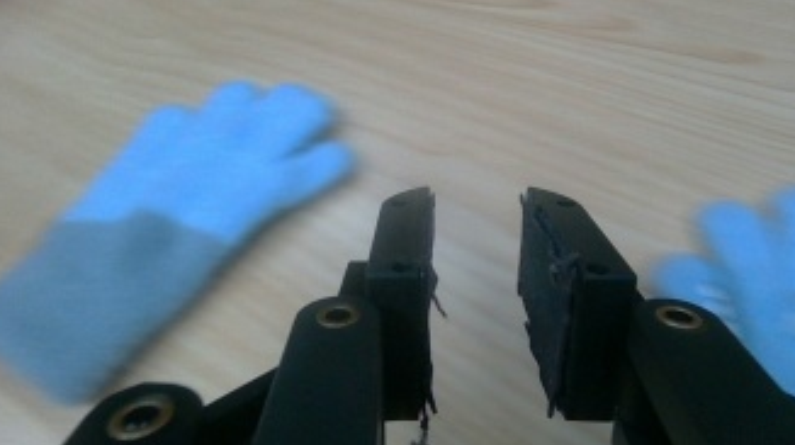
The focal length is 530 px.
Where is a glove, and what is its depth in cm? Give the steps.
Pixel: (229, 161)
Opposite edges: (0, 361), (309, 91)
Span in pixels = sqrt((309 - 0)^2 + (361 - 91)^2) = 410 px
Real span: about 12.9 cm
Depth = focal length * real span / span in pixels = 530 * 12.9 / 410 = 16.7 cm
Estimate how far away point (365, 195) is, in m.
0.184
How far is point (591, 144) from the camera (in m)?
0.186
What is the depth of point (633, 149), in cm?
18.3
